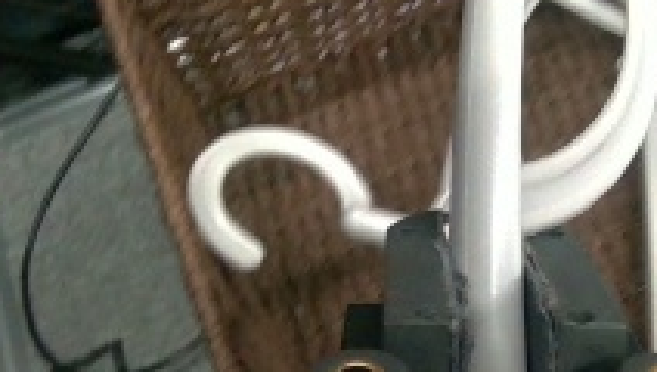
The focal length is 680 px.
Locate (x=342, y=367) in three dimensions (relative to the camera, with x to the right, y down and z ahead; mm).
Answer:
(2, 20, 74)

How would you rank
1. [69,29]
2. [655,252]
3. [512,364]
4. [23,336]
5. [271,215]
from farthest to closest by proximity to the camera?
[69,29], [23,336], [271,215], [655,252], [512,364]

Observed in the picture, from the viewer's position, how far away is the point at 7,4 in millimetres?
1183

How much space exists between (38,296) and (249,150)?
995mm

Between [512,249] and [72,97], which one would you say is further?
[72,97]

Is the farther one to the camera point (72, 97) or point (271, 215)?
point (72, 97)

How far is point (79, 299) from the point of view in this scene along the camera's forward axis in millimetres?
1113

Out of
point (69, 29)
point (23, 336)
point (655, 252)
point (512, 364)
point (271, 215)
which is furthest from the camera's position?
point (69, 29)

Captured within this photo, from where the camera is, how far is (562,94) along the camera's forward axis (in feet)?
1.086

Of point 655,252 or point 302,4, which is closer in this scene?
point 655,252

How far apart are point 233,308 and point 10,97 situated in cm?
125.2

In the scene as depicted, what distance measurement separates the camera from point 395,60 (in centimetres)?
36.1

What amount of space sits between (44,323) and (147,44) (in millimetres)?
942

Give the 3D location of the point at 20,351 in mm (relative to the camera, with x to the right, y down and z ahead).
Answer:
(-468, 256, 1083)

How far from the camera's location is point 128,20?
0.262 meters

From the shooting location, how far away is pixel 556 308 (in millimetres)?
80

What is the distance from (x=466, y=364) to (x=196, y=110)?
27.5 centimetres

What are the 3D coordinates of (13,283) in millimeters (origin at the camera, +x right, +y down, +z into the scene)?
(-500, 159, 1145)

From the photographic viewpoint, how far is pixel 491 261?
94 mm

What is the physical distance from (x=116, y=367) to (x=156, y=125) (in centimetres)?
91.2

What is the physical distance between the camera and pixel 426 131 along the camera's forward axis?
0.336 meters

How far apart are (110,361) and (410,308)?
3.457ft

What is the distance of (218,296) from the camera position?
0.630 ft
